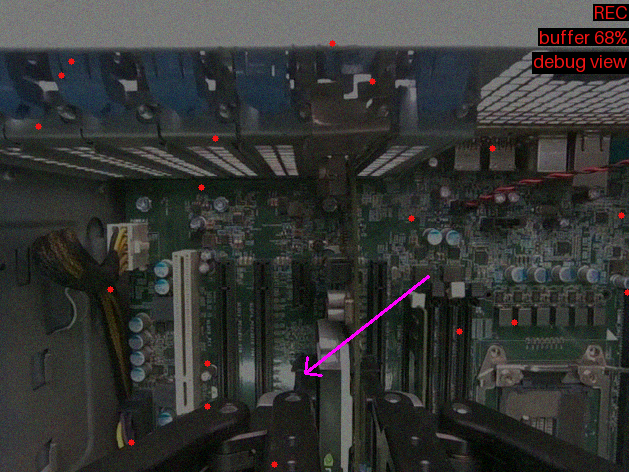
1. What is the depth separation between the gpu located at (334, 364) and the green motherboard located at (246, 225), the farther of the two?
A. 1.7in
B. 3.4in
B
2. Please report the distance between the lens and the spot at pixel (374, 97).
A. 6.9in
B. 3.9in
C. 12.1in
B
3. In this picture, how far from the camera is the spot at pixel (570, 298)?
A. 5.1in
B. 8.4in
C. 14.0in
B
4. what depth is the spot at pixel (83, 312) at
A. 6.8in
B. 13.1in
A
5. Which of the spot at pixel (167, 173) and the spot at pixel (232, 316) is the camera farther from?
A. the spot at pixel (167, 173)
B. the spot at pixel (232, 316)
B
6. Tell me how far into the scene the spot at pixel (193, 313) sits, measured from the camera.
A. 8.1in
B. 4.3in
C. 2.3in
A
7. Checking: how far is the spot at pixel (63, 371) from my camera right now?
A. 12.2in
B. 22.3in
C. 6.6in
C
